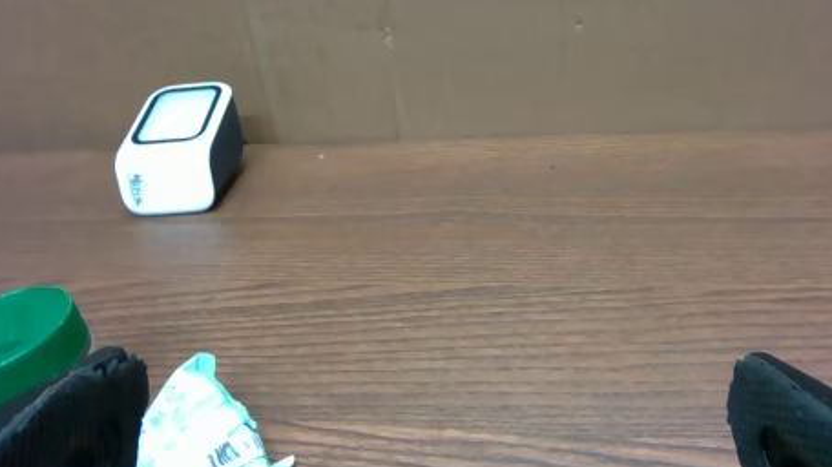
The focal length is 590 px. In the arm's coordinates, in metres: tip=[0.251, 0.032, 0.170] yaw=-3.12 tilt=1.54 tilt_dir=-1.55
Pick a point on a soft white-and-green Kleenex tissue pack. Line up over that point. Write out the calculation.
Soft white-and-green Kleenex tissue pack: at (201, 446)
Where the gripper would land: below the picture
Offset right in the picture ~ -0.132 m
Offset up in the picture ~ 0.118 m
Picture right, in the arm's axes = (cos(yaw), sin(yaw)) = (cos(-3.12), sin(-3.12)) = (-1.000, -0.022)
Picture up, in the arm's axes = (-sin(yaw), cos(yaw)) = (0.022, -1.000)
Move = offset right * picture right + offset up * picture up = -0.132 * (-1.000, -0.022) + 0.118 * (0.022, -1.000) = (0.135, -0.115) m
Target = tip + move = (0.251, 0.032) + (0.135, -0.115) = (0.386, -0.083) m
Distance to move = sqrt(0.135**2 + (-0.115)**2) = 0.177 m
Lined up before moving (within 0.02 m)? 0.177 >= 0.02, so no
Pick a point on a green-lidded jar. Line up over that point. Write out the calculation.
Green-lidded jar: at (13, 340)
Where the gripper would land: below the picture
Offset right in the picture ~ -0.215 m
Offset up in the picture ~ 0.138 m
Picture right, in the arm's axes = (cos(yaw), sin(yaw)) = (cos(-3.12), sin(-3.12)) = (-1.000, -0.022)
Picture up, in the arm's axes = (-sin(yaw), cos(yaw)) = (0.022, -1.000)
Move = offset right * picture right + offset up * picture up = -0.215 * (-1.000, -0.022) + 0.138 * (0.022, -1.000) = (0.218, -0.133) m
Target = tip + move = (0.251, 0.032) + (0.218, -0.133) = (0.469, -0.101) m
Distance to move = sqrt(0.218**2 + (-0.133)**2) = 0.255 m
Lined up before moving (within 0.02 m)? 0.255 >= 0.02, so no
